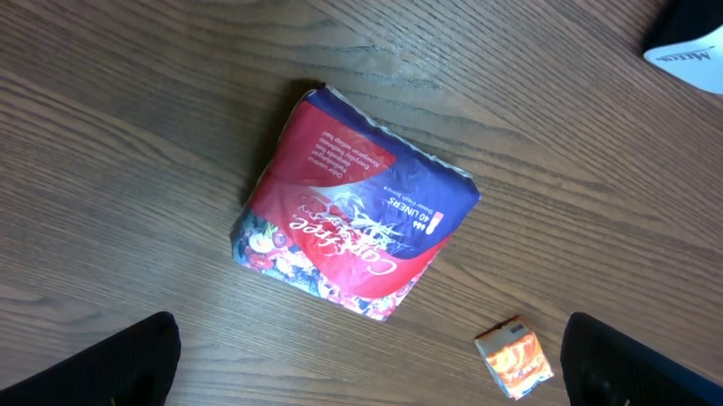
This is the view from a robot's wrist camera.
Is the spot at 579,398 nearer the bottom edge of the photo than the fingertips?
Yes.
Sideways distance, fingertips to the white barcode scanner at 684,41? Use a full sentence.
The lateral offset of the white barcode scanner at 684,41 from the gripper fingertips is 209 millimeters to the right.
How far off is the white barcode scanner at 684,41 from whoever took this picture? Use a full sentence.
The range from the camera to the white barcode scanner at 684,41 is 237 millimeters.
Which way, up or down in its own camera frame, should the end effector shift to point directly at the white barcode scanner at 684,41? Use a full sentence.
In the gripper's camera frame, the direction toward the white barcode scanner at 684,41 is up.
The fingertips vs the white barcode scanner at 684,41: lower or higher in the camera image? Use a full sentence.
The fingertips are lower in the camera image.
